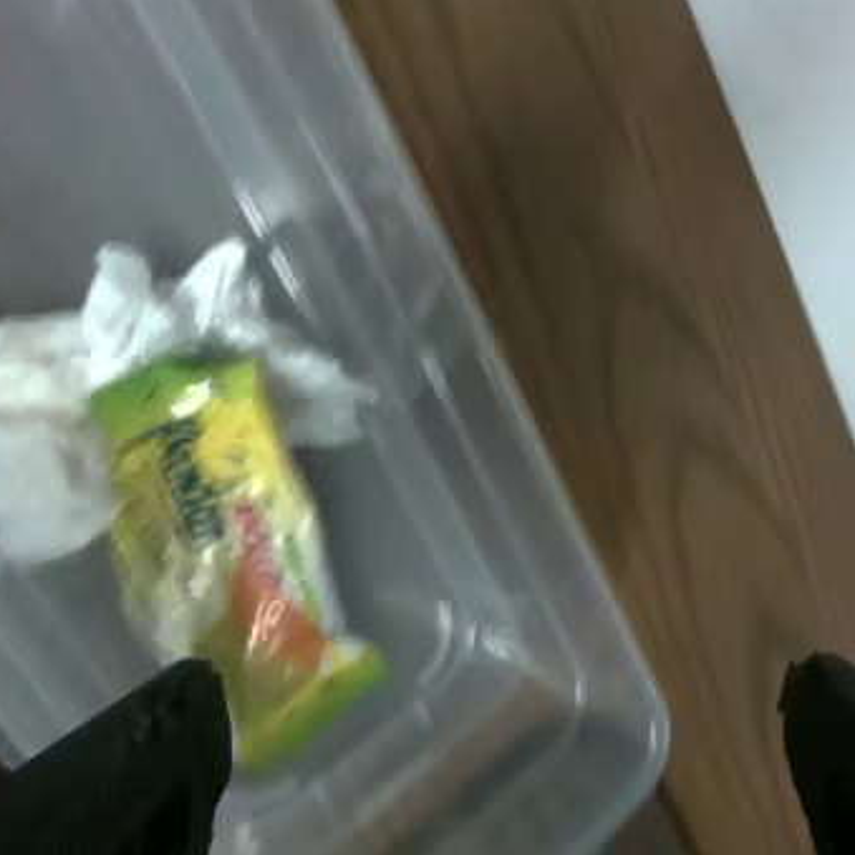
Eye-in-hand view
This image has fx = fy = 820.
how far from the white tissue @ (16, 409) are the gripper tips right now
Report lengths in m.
Something like 0.185 m.
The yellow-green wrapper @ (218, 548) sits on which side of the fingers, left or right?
Should be left.
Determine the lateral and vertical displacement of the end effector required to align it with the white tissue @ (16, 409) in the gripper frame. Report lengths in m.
Move the gripper 0.131 m left and 0.025 m down.
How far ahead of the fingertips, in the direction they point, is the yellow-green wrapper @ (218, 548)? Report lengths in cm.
13.1 cm from the fingertips.
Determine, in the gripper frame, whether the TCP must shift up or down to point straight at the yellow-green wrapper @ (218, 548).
Go down.
